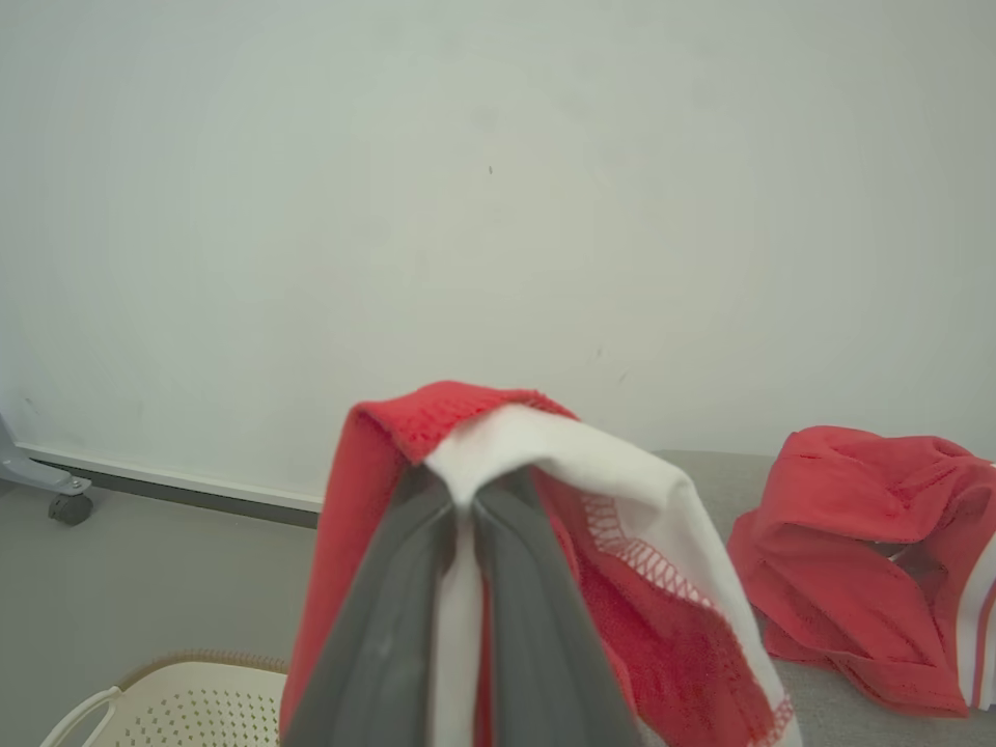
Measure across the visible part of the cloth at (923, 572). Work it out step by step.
Actual size ≈ 14.0 cm
Endpoints: (878, 702), (967, 451)
Size in pixels = √((967 - 878)² + (702 - 451)²) = 266 px
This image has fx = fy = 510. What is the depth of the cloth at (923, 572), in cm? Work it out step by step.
Distance = focal length × actual size / size in pixels = 510 × 14.0 / 266 = 26.8 cm
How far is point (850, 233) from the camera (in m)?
0.52
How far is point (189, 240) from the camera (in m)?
0.71
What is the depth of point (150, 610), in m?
0.73
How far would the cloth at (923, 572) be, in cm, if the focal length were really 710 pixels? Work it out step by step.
Distance = focal length × actual size / size in pixels = 710 × 14.0 / 266 = 37.4 cm
